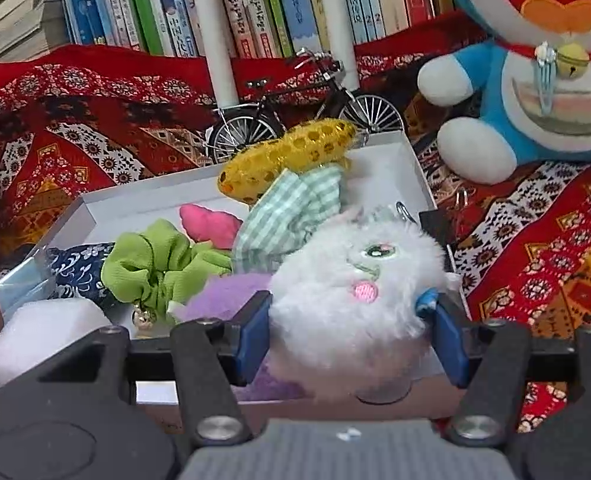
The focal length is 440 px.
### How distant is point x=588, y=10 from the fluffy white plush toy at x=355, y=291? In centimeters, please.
Roughly 22 cm

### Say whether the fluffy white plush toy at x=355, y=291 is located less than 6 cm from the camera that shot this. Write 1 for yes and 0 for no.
0

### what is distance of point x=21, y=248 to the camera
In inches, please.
Roughly 15 in

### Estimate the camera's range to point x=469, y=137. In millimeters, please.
Roughly 282 mm

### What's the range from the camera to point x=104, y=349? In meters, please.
Roughly 0.09 m

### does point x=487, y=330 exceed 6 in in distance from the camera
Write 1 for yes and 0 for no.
0

